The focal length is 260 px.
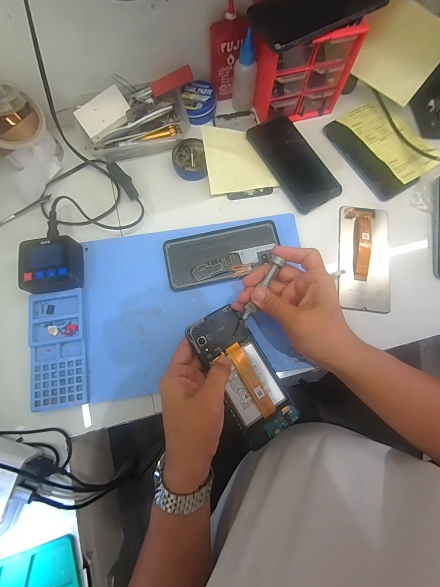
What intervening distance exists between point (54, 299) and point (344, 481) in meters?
0.42

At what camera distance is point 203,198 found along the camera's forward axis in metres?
0.41

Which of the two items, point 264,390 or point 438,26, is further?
point 438,26

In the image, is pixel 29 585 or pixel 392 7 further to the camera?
pixel 392 7

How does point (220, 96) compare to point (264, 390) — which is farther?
point (220, 96)

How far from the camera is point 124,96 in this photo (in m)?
0.41

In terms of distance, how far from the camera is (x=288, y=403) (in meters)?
0.32

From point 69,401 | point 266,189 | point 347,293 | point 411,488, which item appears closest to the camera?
point 411,488

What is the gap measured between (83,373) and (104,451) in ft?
0.52

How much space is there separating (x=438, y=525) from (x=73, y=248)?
47.9 cm

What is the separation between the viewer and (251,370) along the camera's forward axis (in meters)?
0.32

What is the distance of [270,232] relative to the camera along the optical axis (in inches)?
15.01

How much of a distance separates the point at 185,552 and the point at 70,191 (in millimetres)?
483

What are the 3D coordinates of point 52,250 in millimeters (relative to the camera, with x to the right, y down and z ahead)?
(-221, -57, 348)

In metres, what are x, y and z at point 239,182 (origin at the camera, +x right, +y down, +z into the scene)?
(0.030, -0.170, 0.403)

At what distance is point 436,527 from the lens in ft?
0.74

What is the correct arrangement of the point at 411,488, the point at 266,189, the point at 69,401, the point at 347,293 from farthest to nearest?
the point at 266,189 > the point at 347,293 > the point at 69,401 > the point at 411,488

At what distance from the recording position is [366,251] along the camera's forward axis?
0.38 metres

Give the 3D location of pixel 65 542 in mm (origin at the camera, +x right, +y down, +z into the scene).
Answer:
(-176, 285, 301)

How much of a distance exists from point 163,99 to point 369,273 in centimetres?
42.2

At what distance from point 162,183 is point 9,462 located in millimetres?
402

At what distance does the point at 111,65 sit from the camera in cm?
38.2

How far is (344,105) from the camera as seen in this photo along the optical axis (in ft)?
1.48
